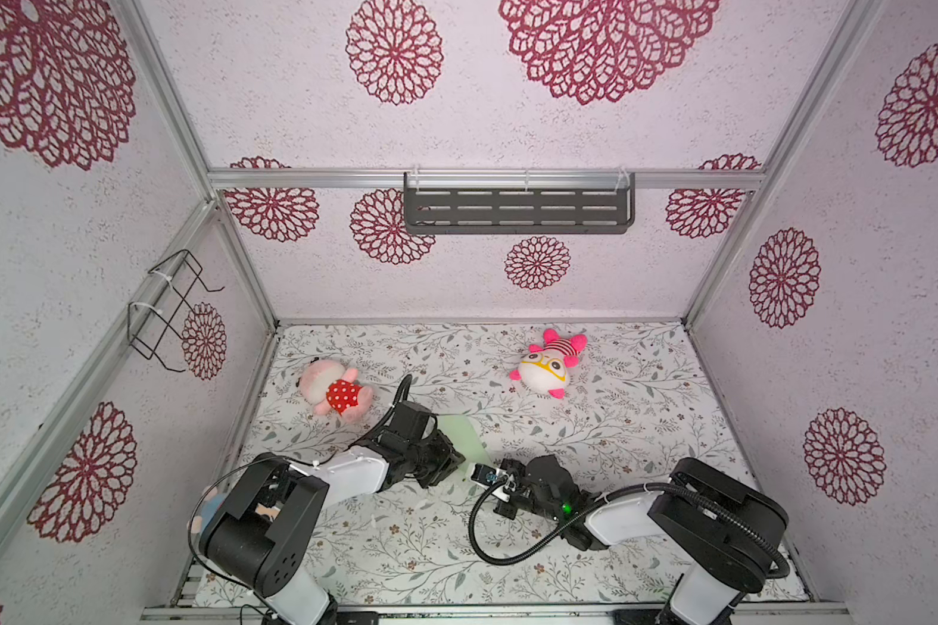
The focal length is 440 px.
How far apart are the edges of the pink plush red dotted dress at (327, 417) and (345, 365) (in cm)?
12.5
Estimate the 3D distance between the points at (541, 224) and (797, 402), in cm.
63.9
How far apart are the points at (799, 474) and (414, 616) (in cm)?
80.4
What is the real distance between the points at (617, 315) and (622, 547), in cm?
66.7
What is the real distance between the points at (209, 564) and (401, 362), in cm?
59.1
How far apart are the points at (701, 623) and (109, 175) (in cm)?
111.8
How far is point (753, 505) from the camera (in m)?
0.494
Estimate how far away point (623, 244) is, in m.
1.107
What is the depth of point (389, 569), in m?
0.828
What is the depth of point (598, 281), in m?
1.195
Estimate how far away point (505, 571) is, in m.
0.825
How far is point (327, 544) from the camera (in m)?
0.855
